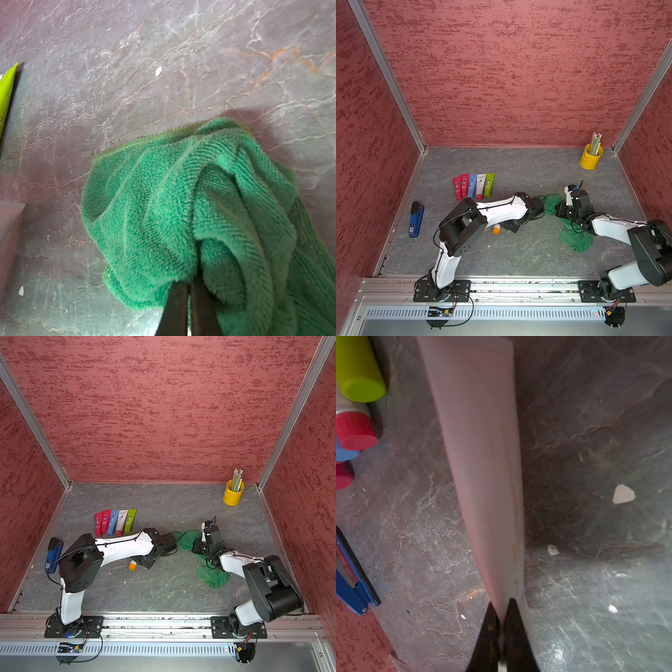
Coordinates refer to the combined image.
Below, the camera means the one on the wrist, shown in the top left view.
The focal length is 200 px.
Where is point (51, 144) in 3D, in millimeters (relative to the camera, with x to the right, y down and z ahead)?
(-129, -25, 238)

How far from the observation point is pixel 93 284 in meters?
0.166

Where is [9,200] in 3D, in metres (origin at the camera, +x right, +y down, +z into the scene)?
(-0.190, 0.037, 0.263)

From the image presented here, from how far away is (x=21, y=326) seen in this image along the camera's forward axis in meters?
0.205

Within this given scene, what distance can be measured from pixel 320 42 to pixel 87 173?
201 millimetres

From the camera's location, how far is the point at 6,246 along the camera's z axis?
0.248 metres

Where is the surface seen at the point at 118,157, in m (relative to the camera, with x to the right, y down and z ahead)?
(-0.036, -0.007, 0.154)

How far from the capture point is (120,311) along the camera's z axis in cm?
14.8

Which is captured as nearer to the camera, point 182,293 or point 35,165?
point 182,293

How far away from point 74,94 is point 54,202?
11.2cm

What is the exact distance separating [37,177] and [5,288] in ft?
0.374

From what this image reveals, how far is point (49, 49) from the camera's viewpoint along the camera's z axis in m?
0.287

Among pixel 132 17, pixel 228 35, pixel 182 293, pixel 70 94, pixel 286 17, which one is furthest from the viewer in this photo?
pixel 70 94

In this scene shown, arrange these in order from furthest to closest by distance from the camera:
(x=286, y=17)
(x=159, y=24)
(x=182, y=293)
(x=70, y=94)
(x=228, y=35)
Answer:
(x=70, y=94) > (x=159, y=24) > (x=228, y=35) > (x=286, y=17) > (x=182, y=293)

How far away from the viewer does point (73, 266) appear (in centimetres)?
18.3

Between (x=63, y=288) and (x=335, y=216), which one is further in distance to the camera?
(x=63, y=288)

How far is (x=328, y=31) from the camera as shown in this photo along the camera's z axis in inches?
4.09

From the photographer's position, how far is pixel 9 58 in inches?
14.06

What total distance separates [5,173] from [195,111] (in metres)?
0.276

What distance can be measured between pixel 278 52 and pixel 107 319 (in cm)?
21.1

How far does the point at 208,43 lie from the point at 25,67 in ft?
0.971

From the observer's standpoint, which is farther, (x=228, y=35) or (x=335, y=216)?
(x=228, y=35)

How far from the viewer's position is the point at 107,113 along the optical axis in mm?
196
